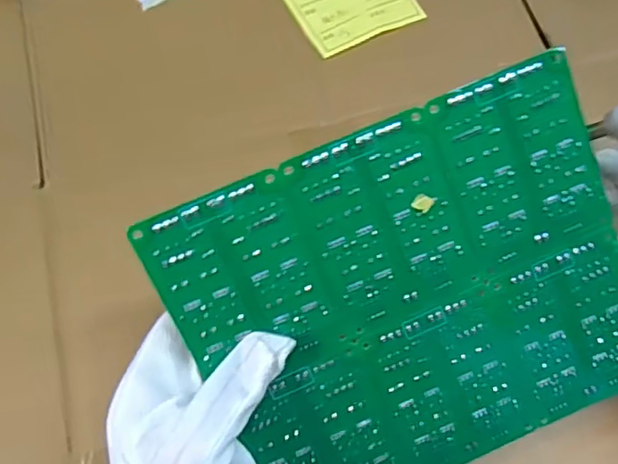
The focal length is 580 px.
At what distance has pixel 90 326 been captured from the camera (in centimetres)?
39.7

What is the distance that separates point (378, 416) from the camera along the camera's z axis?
28.0 centimetres

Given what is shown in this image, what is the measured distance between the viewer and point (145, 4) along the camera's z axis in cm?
51.7

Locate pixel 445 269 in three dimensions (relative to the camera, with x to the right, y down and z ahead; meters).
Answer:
(0.066, 0.018, 0.271)

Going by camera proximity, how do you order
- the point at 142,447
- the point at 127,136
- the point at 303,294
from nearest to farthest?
the point at 142,447
the point at 303,294
the point at 127,136

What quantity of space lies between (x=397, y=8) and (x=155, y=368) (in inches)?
14.12

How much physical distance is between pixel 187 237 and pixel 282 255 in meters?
0.041

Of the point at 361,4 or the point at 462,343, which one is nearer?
the point at 462,343

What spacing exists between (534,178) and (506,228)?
2.7 cm

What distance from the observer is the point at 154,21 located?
1.676 ft

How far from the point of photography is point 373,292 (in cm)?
27.1

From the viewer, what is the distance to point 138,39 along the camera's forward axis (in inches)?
19.82

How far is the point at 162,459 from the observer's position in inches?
9.29

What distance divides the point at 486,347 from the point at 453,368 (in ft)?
0.065

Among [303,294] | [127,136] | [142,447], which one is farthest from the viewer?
[127,136]

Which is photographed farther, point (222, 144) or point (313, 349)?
point (222, 144)

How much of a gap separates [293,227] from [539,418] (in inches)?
6.44

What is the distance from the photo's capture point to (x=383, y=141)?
0.864ft

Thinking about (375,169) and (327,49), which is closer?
(375,169)

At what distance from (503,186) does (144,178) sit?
0.286 metres

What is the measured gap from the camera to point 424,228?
26.8 cm

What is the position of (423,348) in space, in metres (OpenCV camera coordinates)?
(0.056, 0.058, 0.276)

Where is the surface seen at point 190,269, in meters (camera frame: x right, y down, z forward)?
(-0.051, 0.018, 0.266)
